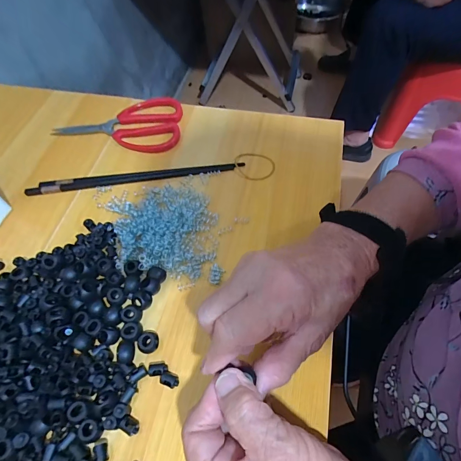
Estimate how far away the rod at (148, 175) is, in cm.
37.1
